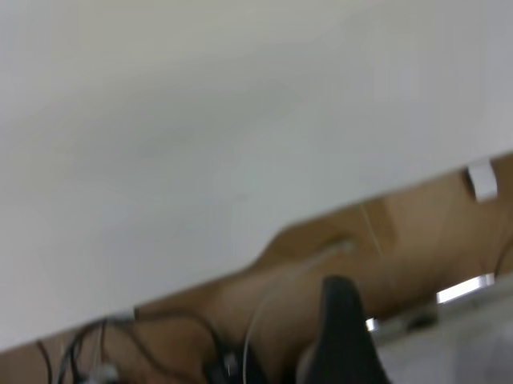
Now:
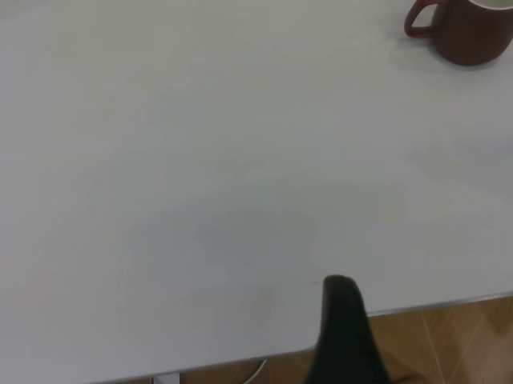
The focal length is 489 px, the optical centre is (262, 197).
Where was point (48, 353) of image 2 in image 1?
out of view
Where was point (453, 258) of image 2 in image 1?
[382, 149]
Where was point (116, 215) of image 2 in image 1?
[6, 155]
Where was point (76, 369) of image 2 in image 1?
[3, 330]
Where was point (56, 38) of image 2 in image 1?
out of view
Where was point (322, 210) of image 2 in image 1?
[243, 116]
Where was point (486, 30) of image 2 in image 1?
out of view
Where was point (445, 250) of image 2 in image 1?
[374, 142]
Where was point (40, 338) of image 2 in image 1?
out of view
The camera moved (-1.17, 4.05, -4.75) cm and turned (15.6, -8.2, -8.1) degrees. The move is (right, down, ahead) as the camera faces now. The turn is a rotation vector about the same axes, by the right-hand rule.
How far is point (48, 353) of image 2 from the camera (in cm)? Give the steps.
In image 1: out of view, so can't triangulate
Depth ≈ 46.2 cm
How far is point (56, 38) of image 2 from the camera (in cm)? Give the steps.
In image 1: out of view, so can't triangulate
Depth ≈ 61.6 cm
